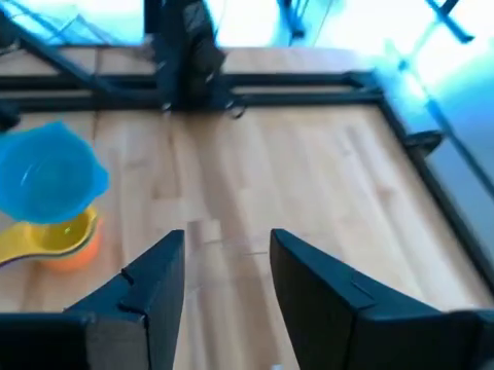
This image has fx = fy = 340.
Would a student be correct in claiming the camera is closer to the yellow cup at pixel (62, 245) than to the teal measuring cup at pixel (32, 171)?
no
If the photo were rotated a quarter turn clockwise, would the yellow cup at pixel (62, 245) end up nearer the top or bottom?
top
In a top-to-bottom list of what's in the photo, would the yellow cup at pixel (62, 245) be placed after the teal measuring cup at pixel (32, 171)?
yes
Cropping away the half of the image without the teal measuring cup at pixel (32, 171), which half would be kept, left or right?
left
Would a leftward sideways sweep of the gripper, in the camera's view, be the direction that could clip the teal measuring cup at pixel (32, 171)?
yes
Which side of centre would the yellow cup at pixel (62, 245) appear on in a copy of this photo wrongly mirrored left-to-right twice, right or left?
left
